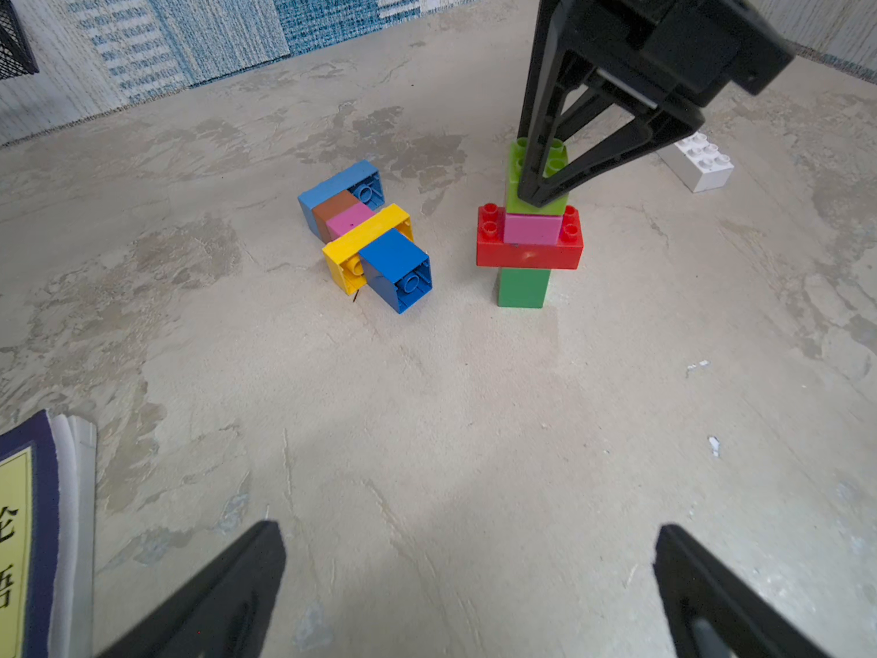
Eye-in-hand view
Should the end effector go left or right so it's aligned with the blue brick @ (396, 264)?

Left.

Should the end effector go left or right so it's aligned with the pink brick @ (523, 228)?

Right.

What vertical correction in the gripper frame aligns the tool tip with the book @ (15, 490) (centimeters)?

Down: 6.5 centimeters.

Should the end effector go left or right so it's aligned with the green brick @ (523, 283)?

Right.

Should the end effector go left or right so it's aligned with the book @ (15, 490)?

Left.

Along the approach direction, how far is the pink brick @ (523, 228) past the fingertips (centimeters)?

15.4 centimeters.

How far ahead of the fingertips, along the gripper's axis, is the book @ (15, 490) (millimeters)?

71 millimeters.

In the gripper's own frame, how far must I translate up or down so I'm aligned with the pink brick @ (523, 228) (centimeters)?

Up: 3.4 centimeters.

